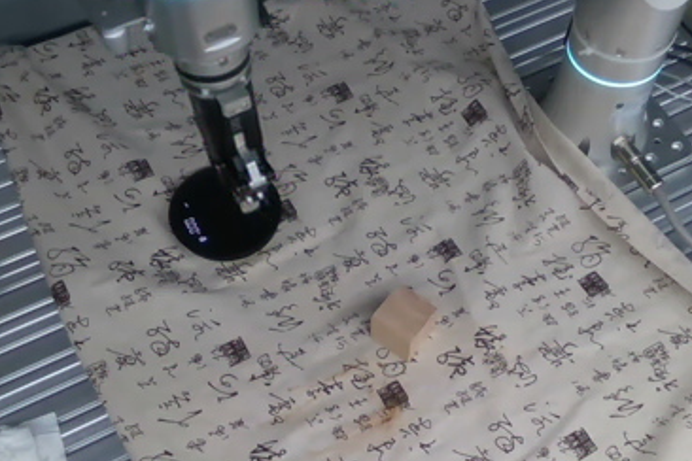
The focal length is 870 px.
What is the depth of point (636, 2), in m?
0.962
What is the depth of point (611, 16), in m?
0.995
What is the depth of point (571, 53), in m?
1.092
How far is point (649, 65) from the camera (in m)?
1.055
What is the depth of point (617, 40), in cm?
101.7
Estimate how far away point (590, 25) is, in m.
1.028
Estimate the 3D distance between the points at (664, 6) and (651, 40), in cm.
5.3
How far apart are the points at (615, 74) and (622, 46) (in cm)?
4.7
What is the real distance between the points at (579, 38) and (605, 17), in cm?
6.2
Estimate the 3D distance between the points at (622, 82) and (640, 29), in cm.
8.9
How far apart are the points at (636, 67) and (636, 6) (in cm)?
9.8
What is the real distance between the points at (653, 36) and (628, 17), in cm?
4.5
